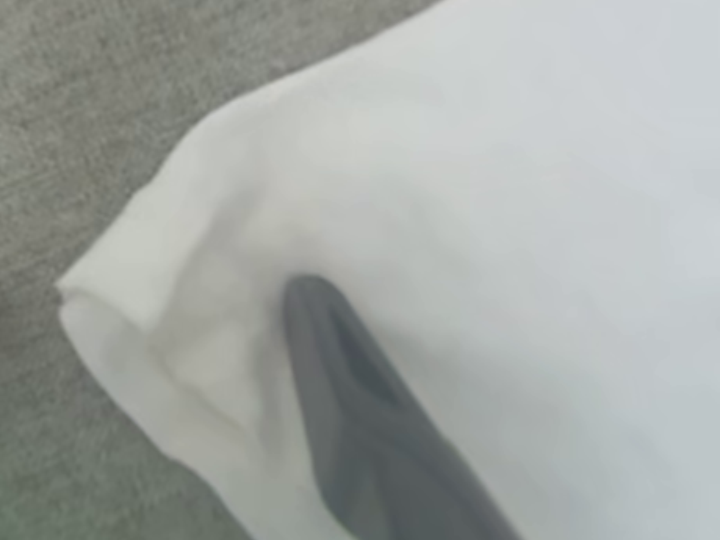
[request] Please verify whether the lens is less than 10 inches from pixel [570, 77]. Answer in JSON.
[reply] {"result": true}
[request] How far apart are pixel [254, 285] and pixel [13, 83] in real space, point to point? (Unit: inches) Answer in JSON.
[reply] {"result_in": 1.6}
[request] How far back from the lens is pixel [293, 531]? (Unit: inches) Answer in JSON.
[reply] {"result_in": 3.8}
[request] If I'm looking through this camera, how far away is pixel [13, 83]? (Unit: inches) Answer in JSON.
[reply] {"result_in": 3.7}
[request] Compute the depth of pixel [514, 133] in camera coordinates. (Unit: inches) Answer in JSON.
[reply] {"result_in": 4.0}
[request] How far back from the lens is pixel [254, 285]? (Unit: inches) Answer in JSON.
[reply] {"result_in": 3.9}
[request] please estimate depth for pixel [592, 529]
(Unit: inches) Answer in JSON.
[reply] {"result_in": 4.1}
